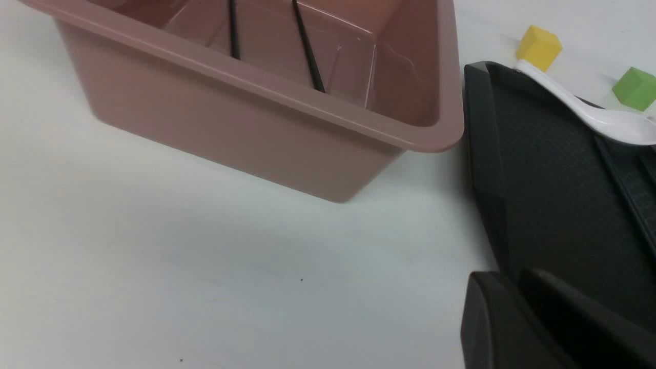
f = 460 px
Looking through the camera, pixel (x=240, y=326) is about 8.5 inches away.
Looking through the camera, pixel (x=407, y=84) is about 12.3 inches away.
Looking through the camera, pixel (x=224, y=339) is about 8.3 inches away.
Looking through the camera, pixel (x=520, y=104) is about 17.8 inches away.
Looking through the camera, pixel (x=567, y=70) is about 22.5 inches away.
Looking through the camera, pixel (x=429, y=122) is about 9.5 inches away.
